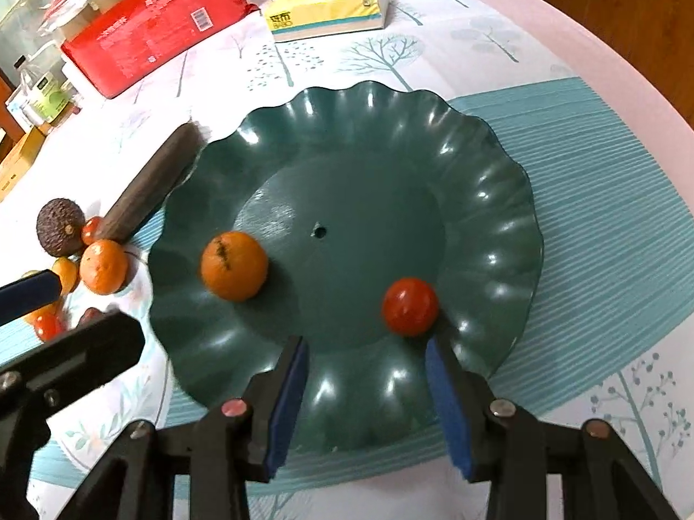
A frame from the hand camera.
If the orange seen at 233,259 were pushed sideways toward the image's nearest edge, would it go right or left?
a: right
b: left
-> b
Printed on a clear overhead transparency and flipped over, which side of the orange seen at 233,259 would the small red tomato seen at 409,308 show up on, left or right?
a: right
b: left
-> b
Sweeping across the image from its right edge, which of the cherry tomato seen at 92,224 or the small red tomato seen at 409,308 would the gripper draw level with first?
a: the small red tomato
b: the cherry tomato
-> a
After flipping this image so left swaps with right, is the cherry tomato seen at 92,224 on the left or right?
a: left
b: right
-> b
